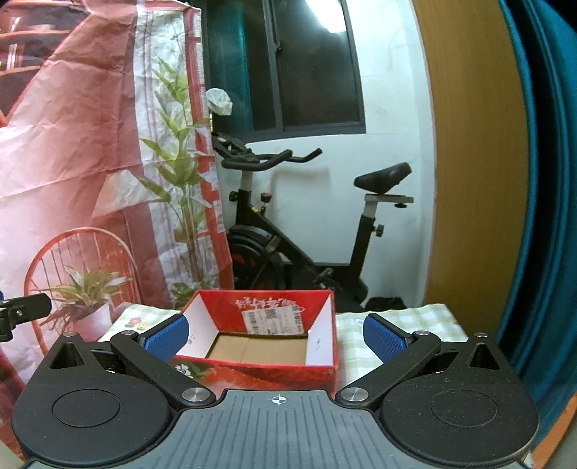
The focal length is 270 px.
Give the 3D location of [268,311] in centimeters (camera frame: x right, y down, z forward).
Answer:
(-1.7, 12.9, 58.6)

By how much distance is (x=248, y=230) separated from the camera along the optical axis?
50.90 inches

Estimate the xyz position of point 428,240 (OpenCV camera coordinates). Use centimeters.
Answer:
(63.6, -5.3, 100.1)

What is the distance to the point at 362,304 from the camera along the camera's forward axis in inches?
55.84

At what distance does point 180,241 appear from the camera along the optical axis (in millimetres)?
1002

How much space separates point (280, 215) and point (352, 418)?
1497mm

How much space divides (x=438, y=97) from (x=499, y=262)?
0.494 meters

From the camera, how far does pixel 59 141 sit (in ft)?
1.658

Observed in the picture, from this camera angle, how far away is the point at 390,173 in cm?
88.1

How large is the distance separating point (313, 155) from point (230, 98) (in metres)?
0.822

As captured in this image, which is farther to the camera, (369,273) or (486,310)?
(369,273)

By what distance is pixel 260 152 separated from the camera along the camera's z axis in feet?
4.775

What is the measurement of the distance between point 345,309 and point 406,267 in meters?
0.434

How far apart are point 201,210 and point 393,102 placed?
103.6cm

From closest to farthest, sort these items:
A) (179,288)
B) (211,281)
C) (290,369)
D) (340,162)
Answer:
(290,369), (179,288), (211,281), (340,162)

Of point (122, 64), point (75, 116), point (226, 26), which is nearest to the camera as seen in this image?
point (75, 116)

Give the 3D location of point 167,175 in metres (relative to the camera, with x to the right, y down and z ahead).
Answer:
(-0.400, -0.284, 0.902)

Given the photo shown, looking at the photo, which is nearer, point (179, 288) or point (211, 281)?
point (179, 288)

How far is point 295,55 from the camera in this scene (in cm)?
128.0

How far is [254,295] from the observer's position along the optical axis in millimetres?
581

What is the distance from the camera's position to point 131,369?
6.7 cm

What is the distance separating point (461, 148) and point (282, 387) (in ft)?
2.306

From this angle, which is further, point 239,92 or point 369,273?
point 239,92
